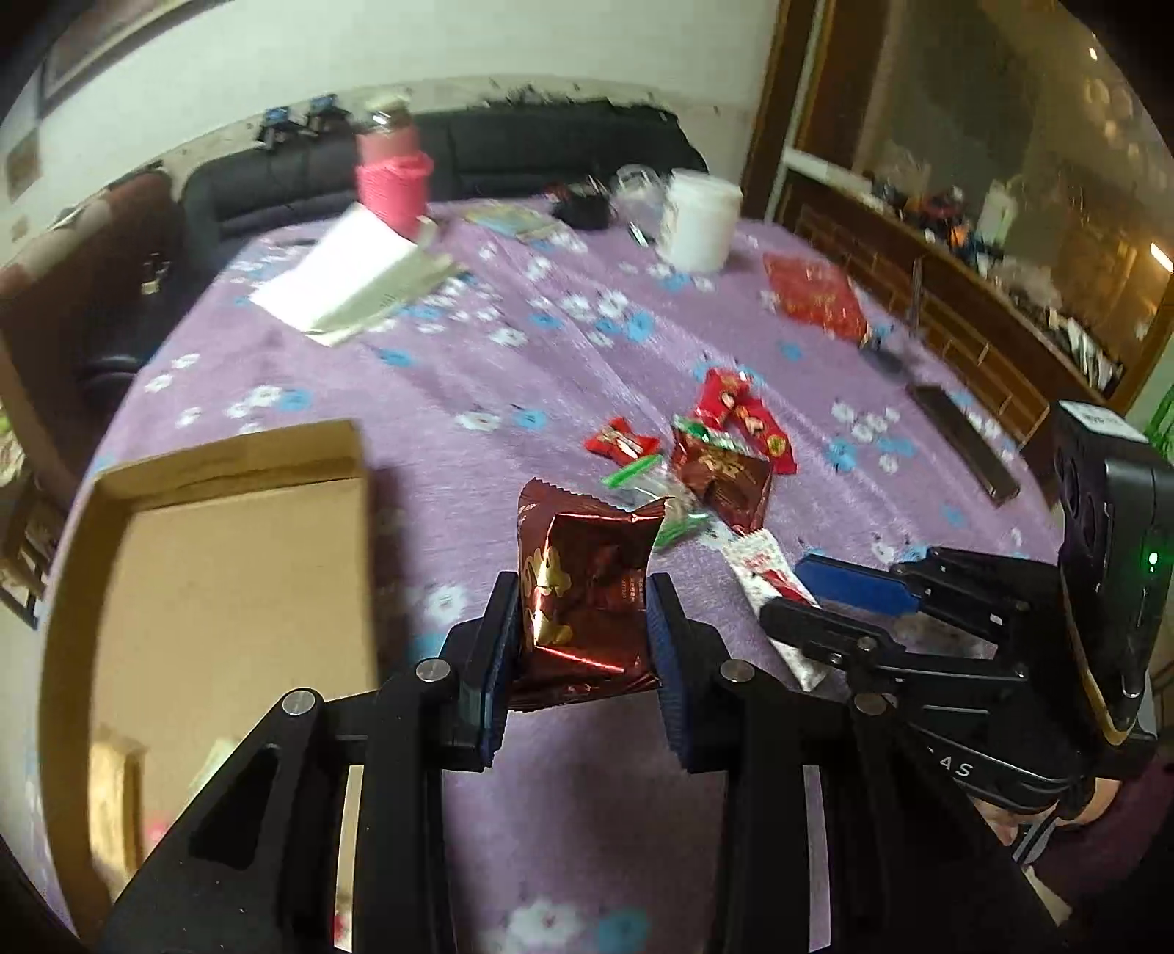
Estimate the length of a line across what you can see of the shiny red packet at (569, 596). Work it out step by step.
Real size ~ 3.0 cm
Opposite edges: (521, 594), (643, 600)
Apparent size = sqrt((643 - 521)**2 + (600 - 594)**2) = 122 px
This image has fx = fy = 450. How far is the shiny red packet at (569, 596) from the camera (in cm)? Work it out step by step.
Depth = focal length * real size / apparent size = 450 * 3.0 / 122 = 11.1 cm
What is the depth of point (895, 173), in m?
0.901
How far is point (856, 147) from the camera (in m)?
1.042
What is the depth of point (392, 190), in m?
0.390
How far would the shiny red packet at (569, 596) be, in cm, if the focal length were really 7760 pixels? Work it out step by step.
Depth = focal length * real size / apparent size = 7760 * 3.0 / 122 = 190.8 cm
